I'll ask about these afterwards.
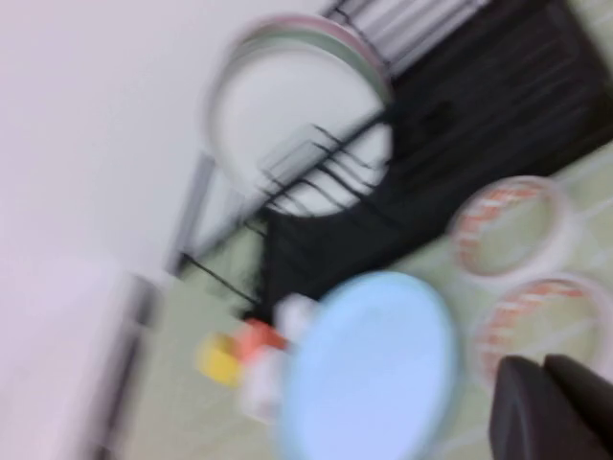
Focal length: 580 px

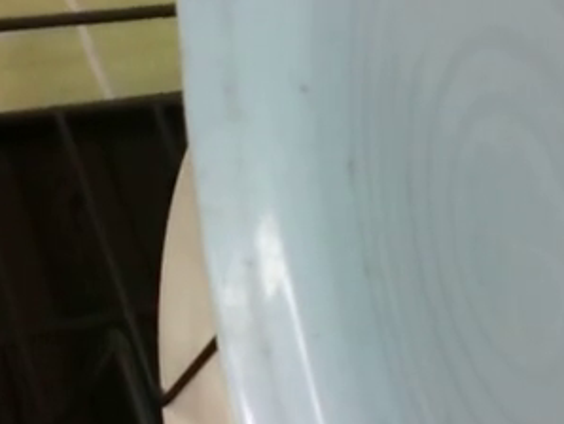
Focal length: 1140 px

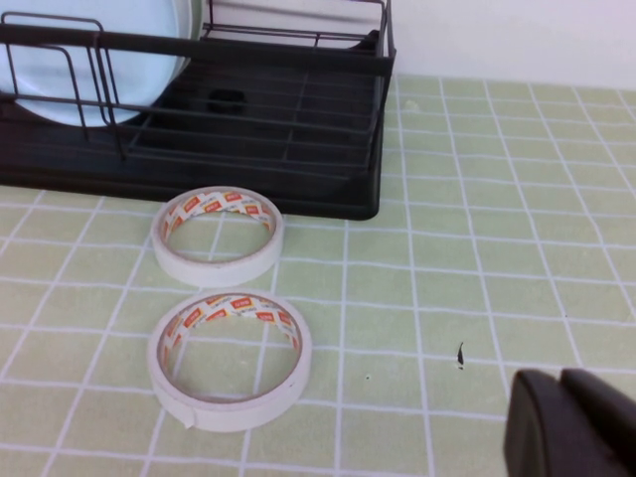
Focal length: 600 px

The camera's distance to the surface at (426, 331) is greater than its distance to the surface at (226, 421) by 6.9cm.
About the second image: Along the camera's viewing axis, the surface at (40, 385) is 29.4cm out.
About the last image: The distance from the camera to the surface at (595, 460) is 8.3cm.
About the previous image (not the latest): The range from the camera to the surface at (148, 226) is 33.3cm.
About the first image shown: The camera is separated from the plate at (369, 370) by 47.4cm.
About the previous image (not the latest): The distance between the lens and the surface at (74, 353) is 30.3cm.
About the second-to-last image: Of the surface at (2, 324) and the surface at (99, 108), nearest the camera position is the surface at (2, 324).
